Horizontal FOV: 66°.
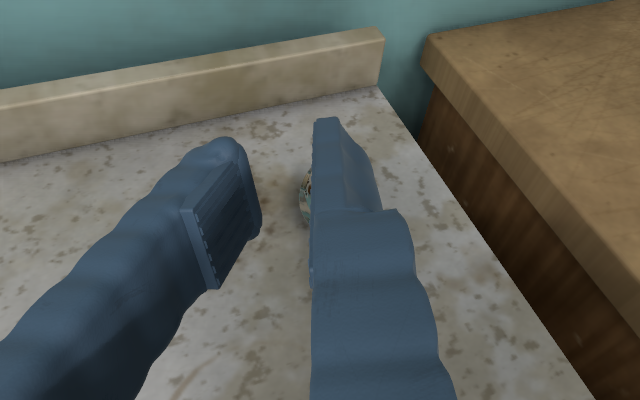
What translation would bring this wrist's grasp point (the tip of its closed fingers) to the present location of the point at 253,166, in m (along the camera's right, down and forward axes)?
(-0.035, -0.003, 0.073)

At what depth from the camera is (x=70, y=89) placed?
24.2cm

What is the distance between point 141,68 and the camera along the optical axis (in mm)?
256

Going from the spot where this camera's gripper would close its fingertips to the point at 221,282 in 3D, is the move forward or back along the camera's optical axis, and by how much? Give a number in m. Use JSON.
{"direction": "back", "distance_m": 0.035}

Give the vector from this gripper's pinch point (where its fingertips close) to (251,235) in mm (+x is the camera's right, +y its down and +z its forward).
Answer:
(-25, 28, -9)

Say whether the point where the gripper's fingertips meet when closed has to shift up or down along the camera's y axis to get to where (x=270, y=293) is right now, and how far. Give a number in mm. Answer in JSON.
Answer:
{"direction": "down", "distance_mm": 56}

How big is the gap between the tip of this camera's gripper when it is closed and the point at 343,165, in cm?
4.6

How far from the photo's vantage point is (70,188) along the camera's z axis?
0.816 feet

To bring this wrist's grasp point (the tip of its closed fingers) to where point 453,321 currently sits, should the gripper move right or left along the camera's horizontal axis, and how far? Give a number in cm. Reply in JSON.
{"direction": "right", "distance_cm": 5.9}

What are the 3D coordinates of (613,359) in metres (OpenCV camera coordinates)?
(0.167, 0.090, 0.281)

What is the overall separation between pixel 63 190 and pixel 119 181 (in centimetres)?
2.7

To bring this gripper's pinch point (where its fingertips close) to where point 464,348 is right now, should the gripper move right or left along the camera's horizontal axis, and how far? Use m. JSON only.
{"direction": "right", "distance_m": 0.062}

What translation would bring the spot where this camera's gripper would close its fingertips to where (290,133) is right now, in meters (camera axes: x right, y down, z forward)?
(-0.016, -0.023, 0.090)

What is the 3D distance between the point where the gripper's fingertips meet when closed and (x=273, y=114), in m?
0.109

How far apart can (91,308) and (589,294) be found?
0.893 feet

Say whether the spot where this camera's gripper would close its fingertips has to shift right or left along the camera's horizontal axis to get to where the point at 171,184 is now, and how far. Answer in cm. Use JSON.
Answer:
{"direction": "left", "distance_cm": 4.7}

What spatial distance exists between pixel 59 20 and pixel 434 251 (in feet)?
0.734

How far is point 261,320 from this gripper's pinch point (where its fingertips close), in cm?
7.4

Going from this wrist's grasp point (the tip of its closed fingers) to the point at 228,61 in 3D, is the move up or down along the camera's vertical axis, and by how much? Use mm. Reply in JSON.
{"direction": "up", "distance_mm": 59}

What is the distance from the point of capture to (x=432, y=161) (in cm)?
41.3
